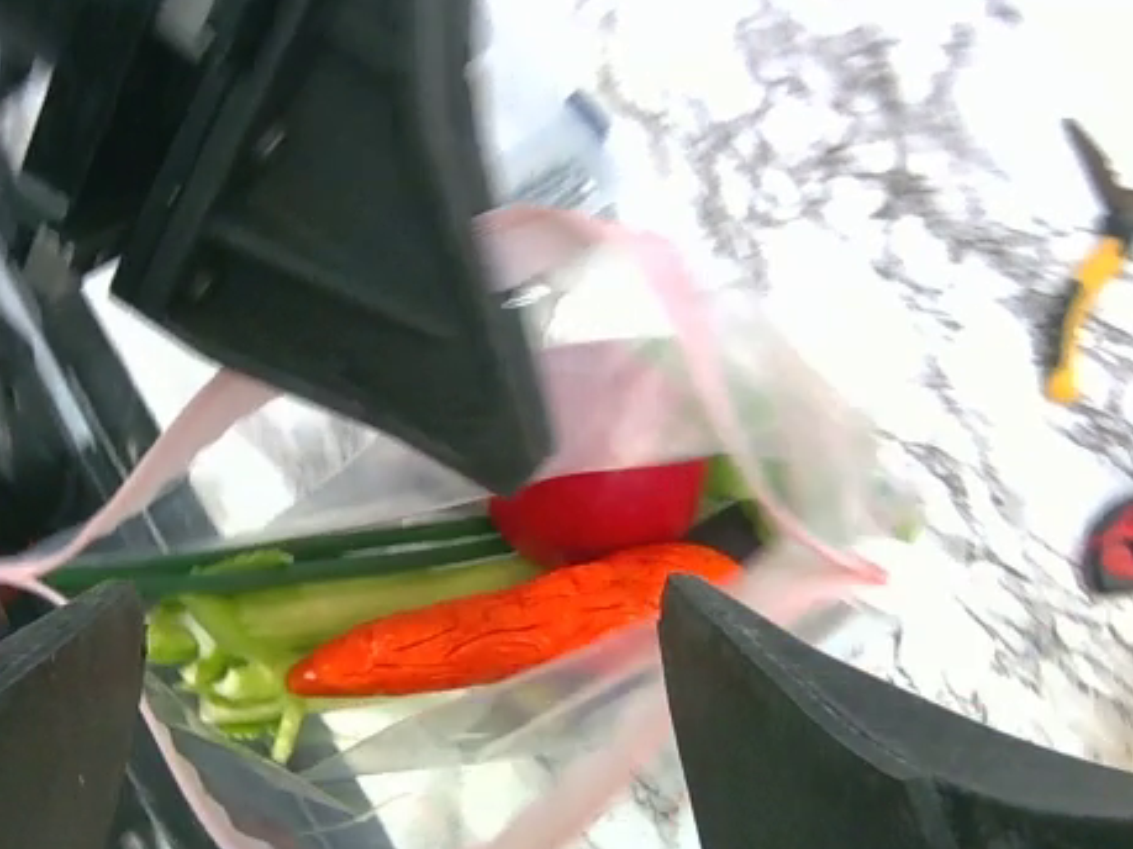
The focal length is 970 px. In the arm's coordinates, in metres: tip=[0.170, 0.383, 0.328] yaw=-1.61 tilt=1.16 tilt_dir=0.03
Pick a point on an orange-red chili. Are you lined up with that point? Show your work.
Orange-red chili: at (494, 637)
Where the gripper would land if lowered vertically: (493, 672)
Offset right in the picture ≈ 0.001 m
Offset up in the picture ≈ 0.010 m
Picture right, in the arm's axes = (cos(yaw), sin(yaw)) = (cos(-1.61), sin(-1.61)) = (-0.039, -0.999)
Picture up, in the arm's axes = (-sin(yaw), cos(yaw)) = (0.999, -0.039)
Move = offset right · picture right + offset up · picture up = 0.001 · (-0.039, -0.999) + 0.010 · (0.999, -0.039) = (0.010, -0.001) m
Target = tip + move = (0.170, 0.383) + (0.010, -0.001) = (0.180, 0.382) m
Distance to move = √(0.010² + (-0.001)²) = 0.010 m
Lined up (within 0.02 m)? 0.010 < 0.02, so yes
